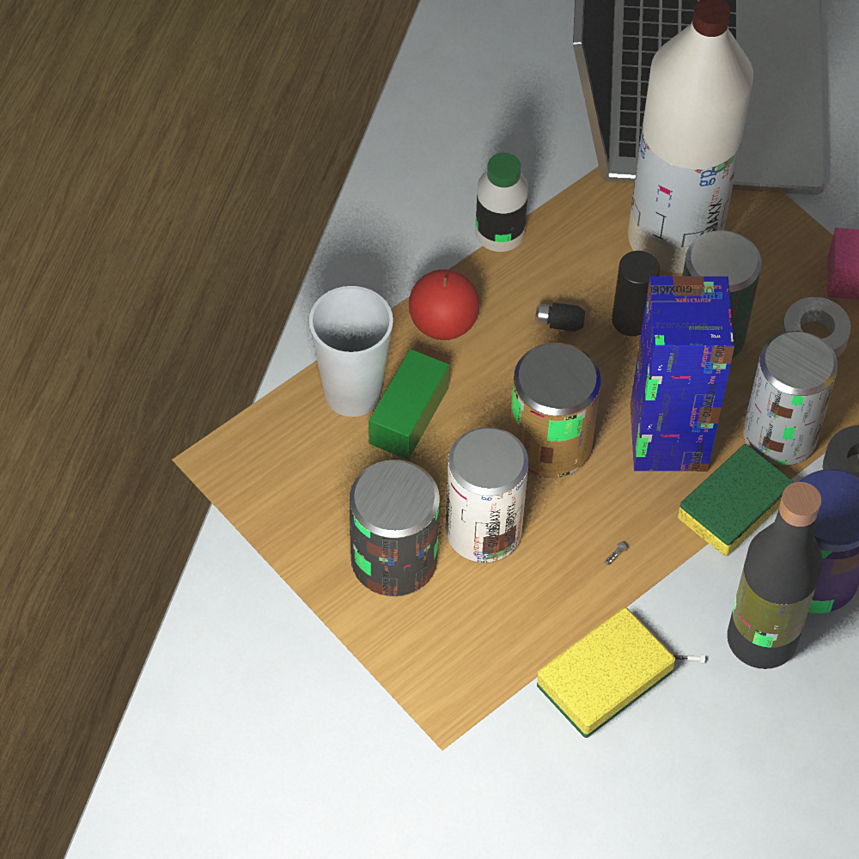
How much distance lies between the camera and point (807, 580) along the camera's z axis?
6.369ft

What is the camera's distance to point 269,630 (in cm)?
207.2

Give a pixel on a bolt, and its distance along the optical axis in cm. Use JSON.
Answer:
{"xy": [616, 552], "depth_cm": 210.9}

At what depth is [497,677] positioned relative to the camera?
6.730ft

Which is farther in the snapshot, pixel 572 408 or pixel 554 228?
pixel 554 228

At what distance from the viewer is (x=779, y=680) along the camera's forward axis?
2054 mm

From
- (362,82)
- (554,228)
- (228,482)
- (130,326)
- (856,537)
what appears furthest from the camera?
(362,82)

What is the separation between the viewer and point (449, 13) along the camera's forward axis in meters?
2.439

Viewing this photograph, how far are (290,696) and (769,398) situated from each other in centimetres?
47.6

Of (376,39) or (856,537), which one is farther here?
(376,39)

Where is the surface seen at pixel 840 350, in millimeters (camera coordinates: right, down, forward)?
(371, -72, 2219)

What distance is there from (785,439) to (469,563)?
29.4cm

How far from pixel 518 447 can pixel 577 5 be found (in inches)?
16.82

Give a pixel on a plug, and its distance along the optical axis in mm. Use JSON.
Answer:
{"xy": [561, 316], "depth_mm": 2220}

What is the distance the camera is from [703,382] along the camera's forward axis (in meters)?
2.039

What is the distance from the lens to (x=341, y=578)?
209.9cm

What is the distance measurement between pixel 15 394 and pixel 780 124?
1.258 meters

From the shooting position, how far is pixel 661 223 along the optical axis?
221.9cm

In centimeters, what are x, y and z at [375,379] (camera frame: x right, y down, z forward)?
(-4.7, -4.4, 214.0)
